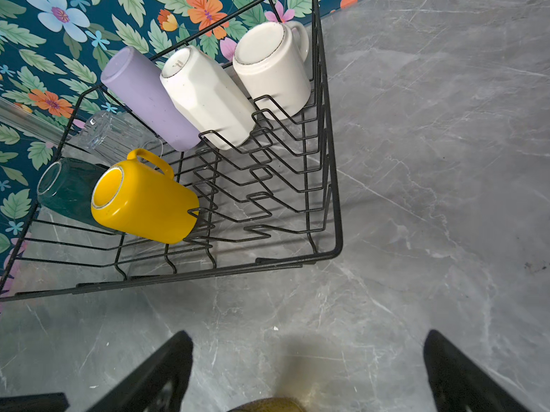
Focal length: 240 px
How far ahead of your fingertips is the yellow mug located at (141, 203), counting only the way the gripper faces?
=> About 183 mm.
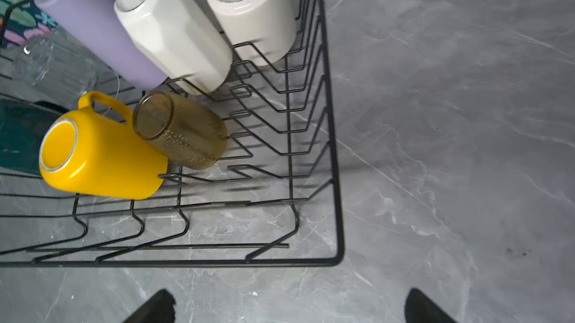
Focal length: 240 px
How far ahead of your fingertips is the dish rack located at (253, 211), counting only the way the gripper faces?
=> About 178 mm.
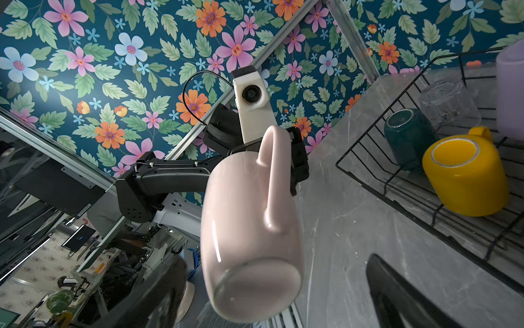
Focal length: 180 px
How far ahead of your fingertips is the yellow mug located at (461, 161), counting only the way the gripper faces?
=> About 162 mm.
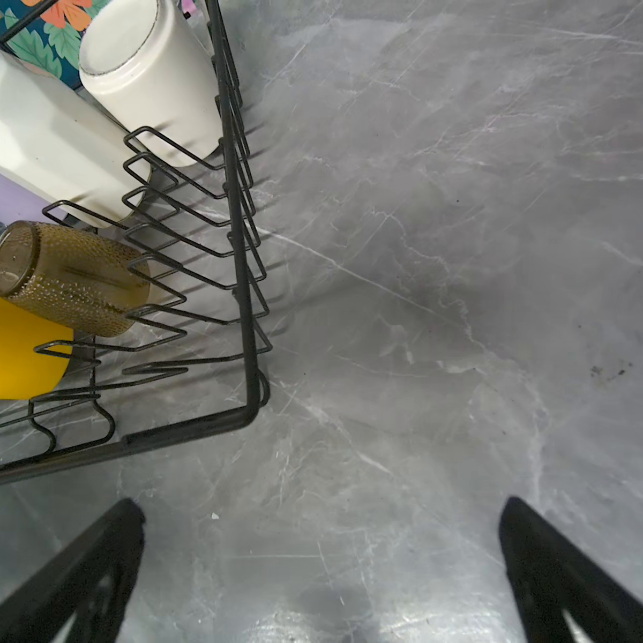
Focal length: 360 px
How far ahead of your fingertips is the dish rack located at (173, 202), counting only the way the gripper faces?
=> About 246 mm.
